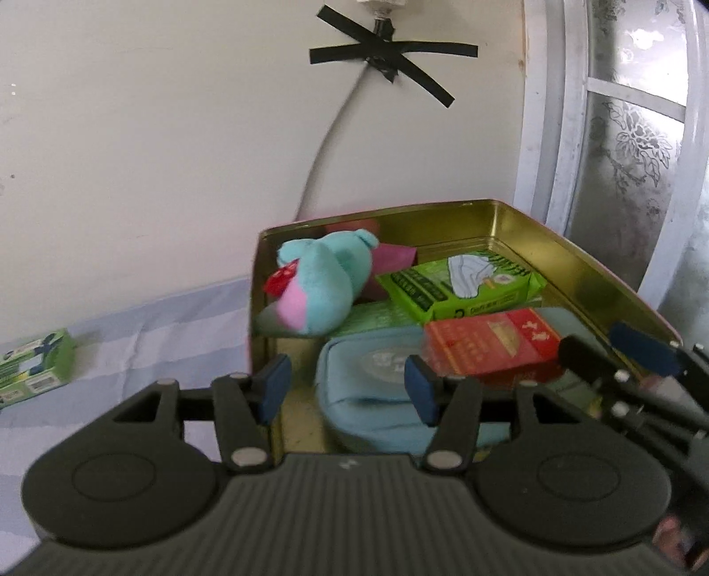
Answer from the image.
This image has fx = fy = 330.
In camera coordinates, point [626, 262] has a depth of 0.35 m.
In camera coordinates, point [414, 112] has a depth of 0.36 m.
In camera coordinates, point [142, 415] has a depth of 0.08 m.
